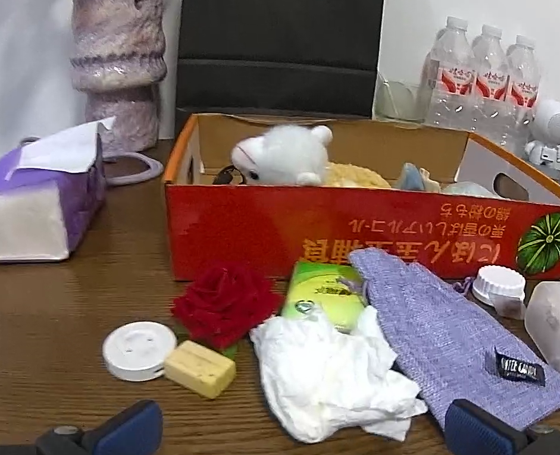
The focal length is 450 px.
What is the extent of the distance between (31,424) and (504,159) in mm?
482

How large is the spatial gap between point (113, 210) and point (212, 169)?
0.129 m

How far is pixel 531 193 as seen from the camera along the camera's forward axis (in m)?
0.389

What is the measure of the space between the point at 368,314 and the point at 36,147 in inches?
11.85

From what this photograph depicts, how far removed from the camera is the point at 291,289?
0.878 ft

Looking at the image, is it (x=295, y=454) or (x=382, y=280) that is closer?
(x=295, y=454)

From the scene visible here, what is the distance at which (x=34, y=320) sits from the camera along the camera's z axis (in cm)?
25.6

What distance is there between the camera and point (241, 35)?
0.533m

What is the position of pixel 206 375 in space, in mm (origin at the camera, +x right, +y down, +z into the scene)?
(-36, 71, 207)

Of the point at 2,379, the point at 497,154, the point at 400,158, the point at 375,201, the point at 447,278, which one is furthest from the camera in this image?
the point at 400,158

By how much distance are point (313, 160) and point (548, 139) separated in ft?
1.895

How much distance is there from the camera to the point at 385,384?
18.9cm

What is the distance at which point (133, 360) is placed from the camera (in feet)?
0.714

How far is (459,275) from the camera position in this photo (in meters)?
0.321

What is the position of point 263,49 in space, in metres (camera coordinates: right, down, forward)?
(-0.022, -0.231, 0.541)

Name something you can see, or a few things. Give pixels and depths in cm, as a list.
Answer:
- white plush toy (290, 156): 28.0 cm
- red cardboard box (367, 234): 29.6 cm
- black paper bag (284, 19): 52.7 cm
- round white disc (138, 350): 22.5 cm
- purple tissue pack (28, 204): 29.6 cm
- yellow block (200, 369): 21.0 cm

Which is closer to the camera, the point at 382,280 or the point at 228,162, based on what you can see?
the point at 382,280

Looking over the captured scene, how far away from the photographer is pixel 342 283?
10.55 inches
